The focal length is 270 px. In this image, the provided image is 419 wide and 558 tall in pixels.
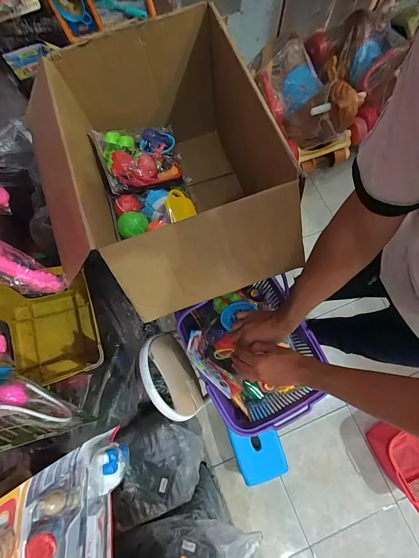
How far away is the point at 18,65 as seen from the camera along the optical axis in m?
0.819

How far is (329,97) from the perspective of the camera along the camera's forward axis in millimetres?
1071

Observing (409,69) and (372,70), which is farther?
(372,70)

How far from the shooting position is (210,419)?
1.250m

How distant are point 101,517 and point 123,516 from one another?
0.384 metres

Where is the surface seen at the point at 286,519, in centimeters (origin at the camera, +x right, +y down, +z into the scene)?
(30.6, 96.0, 108.7)

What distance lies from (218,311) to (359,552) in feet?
3.817

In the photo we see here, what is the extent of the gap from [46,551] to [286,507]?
45.68 inches

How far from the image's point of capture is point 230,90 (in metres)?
0.810

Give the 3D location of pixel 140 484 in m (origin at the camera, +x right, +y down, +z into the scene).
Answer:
(-0.184, 0.544, 0.720)

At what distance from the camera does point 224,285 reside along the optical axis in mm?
526

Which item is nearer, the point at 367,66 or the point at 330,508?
the point at 330,508

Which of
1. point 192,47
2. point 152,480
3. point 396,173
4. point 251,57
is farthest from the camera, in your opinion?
point 251,57

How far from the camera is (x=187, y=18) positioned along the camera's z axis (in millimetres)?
563

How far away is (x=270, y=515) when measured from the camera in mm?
1086

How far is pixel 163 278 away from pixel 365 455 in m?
1.264

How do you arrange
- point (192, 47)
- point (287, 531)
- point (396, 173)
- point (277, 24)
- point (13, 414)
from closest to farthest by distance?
point (396, 173) → point (13, 414) → point (192, 47) → point (287, 531) → point (277, 24)

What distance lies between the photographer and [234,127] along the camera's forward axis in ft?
3.049

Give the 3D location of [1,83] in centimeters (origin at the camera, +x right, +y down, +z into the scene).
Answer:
(-59.5, -55.9, 78.0)

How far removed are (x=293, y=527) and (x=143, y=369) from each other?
1040 mm

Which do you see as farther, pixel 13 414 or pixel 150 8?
pixel 150 8

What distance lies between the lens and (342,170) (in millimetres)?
1462

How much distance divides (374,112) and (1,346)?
1630 mm
